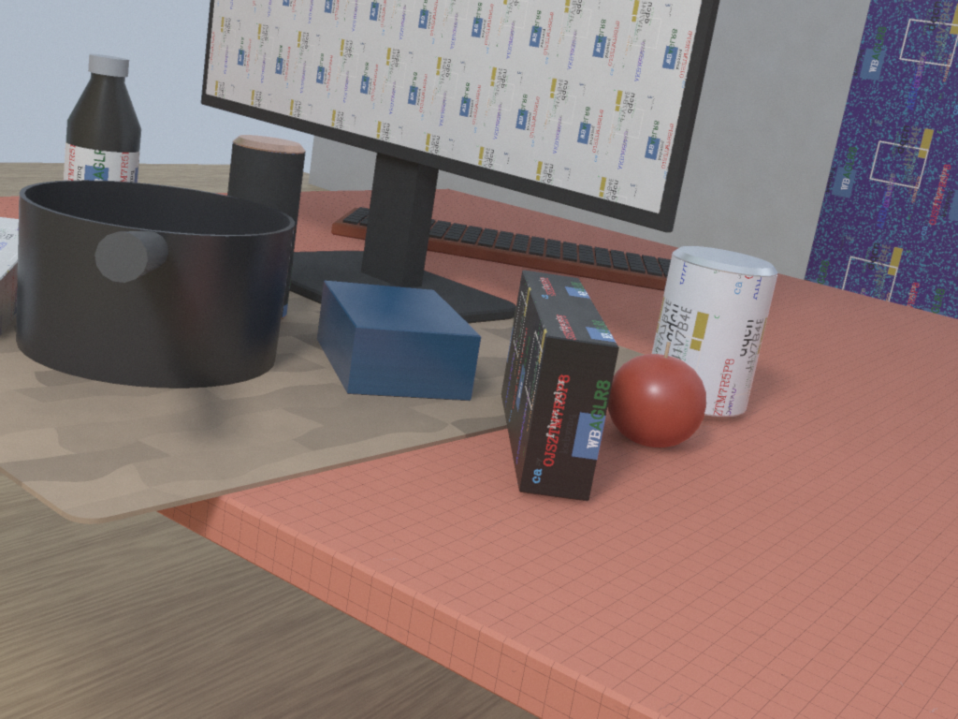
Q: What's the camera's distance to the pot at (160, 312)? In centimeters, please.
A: approximately 67.3 cm
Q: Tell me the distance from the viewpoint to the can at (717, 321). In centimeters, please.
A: approximately 78.3 cm
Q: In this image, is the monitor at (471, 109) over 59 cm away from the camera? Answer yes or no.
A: yes
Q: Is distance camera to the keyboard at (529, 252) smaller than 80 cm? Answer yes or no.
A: no
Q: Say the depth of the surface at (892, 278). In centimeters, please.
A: approximately 150.1 cm
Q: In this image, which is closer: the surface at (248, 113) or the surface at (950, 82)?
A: the surface at (248, 113)
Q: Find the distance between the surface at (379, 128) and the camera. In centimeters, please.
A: approximately 99.5 cm
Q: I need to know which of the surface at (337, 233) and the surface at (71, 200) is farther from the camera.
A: the surface at (337, 233)
